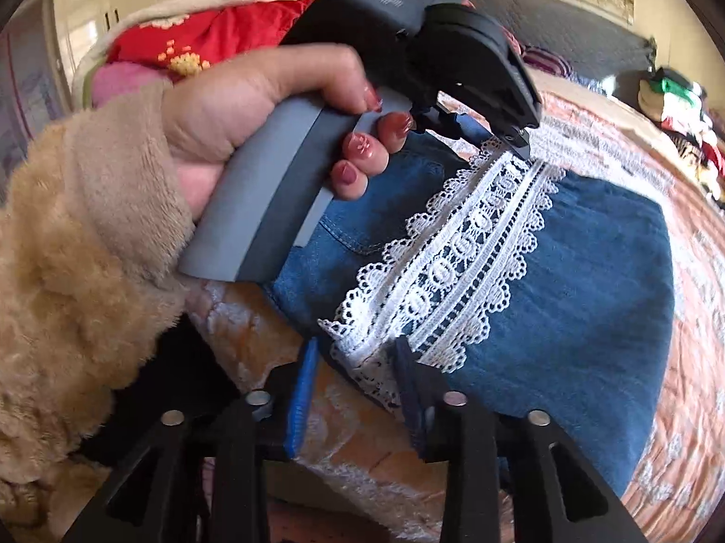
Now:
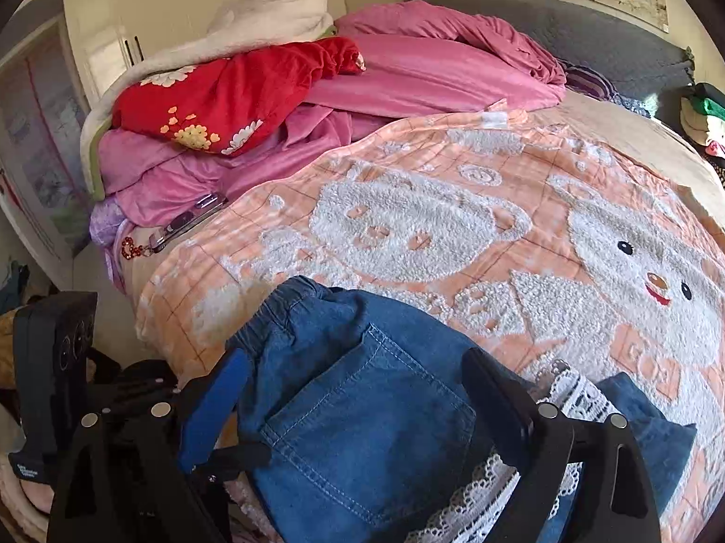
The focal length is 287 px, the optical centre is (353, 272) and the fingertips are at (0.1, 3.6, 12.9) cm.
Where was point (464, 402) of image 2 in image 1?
[432, 161]
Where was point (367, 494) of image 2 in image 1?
[352, 226]
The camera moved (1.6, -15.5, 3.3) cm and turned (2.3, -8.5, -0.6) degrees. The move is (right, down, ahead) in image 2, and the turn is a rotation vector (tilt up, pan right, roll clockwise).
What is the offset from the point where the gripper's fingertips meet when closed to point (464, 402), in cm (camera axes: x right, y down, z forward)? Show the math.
Match in image 1: (432, 161)
Lens distortion: too large to triangulate
Estimated depth ≈ 15.6 cm
Right of the camera ≈ 6.9 cm
Down from the camera ≈ 8.1 cm
Offset = (right, down, depth) − fingertips = (6.9, 8.1, 15.6) − (0.1, 3.6, 12.9) = (6.8, 4.5, 2.7) cm
Is that point where the fingertips would close? no
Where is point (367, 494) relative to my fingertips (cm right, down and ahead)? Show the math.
Match in image 1: (352, 226)
Lens distortion: too large to triangulate
Estimated depth ≈ 13.6 cm
Right of the camera ≈ 0.8 cm
Down from the camera ≈ 13.5 cm
Offset = (right, down, depth) − fingertips = (0.8, 13.5, 13.6) − (0.1, 3.6, 12.9) = (0.7, 9.9, 0.7) cm
Is that point where the fingertips would close? no
